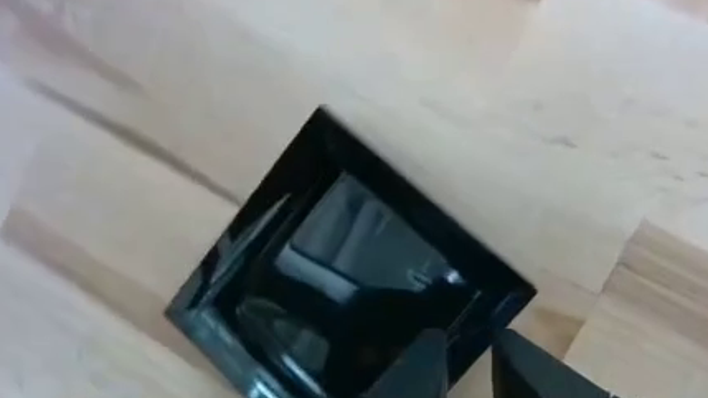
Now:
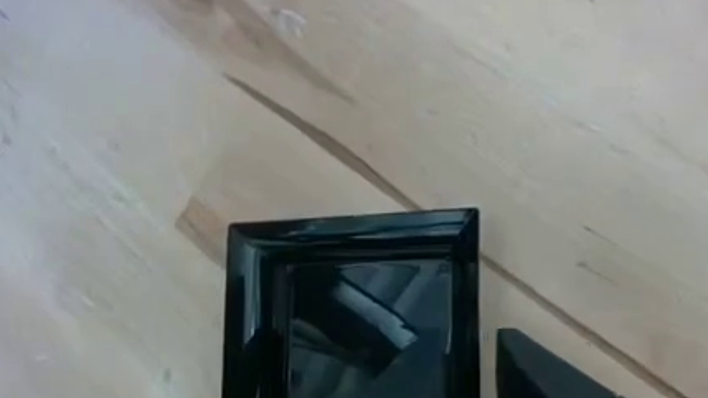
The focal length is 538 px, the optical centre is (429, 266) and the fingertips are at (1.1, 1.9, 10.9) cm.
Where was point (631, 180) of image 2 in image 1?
[405, 142]
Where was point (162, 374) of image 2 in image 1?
[16, 385]
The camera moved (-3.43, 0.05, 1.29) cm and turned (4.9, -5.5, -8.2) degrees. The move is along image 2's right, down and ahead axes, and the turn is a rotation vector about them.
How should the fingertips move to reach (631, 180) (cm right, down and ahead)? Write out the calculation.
Same point in image 1: (405, 142)
Lens distortion: small
Corrected for the turn = (405, 142) rotated by (-4.9, 5.5, 8.2) degrees = (471, 191)
Disparity in x = 471 - 631 = -160 px
Pixels from centre = 471 - 429 = 42 px
Depth = (focal length * move right - pixels from centre * move ahead) / disparity = (538 * (-3.43) - 42 * 1.29) / (-160) = (-1845.34 - 54.18) / (-160) = -1899.52 / (-160) = 11.9 cm
Right of the camera = (x - centre x) * depth / focal length = (631 - 429) * 11.9 / 538 = 4.5 cm
Down from the camera = (y - centre y) * depth / focal length = (180 - 266) * 11.9 / 538 = -1.9 cm
Offset = (right, down, depth) - fingertips = (4.5, -1.9, 11.9) - (1.1, 1.9, 10.9) = (3.4, -3.8, 1.0) cm
Between the fingers? no
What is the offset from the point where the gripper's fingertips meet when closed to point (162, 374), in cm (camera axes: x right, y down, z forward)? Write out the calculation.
Same point in image 1: (16, 385)
Lens distortion: small
Corrected for the turn = (16, 385) rotated by (-4.9, 5.5, 8.2) degrees = (71, 370)
Disparity in x = 71 - 162 = -91 px
Pixels from centre = 71 - 429 = -358 px
Depth = (focal length * move right - pixels from centre * move ahead) / disparity = (538 * (-3.43) - (-358) * 1.29) / (-91) = (-1845.34 - (-461.82)) / (-91) = -1383.52 / (-91) = 15.2 cm
Right of the camera = (x - centre x) * depth / focal length = (162 - 429) * 15.2 / 538 = -7.5 cm
Down from the camera = (y - centre y) * depth / focal length = (374 - 266) * 15.2 / 538 = 3.1 cm
Offset = (right, down, depth) - fingertips = (-7.5, 3.1, 15.2) - (1.1, 1.9, 10.9) = (-8.6, 1.2, 4.3) cm
Between the fingers? no
